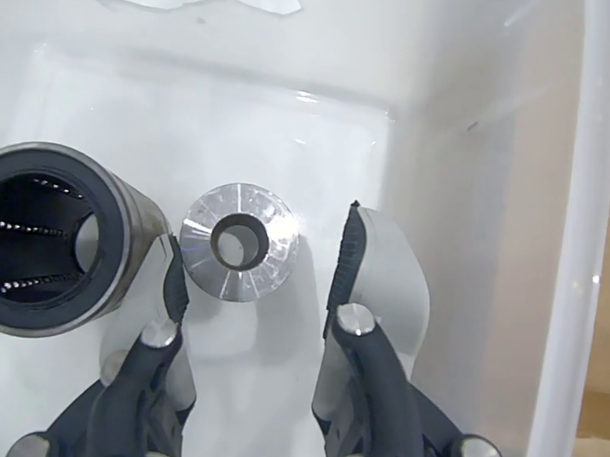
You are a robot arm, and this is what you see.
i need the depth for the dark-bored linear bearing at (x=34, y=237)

about 125 millimeters

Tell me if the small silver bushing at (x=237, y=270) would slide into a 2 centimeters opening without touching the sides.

nope

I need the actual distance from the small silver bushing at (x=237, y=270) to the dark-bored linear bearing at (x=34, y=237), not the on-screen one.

about 70 millimeters

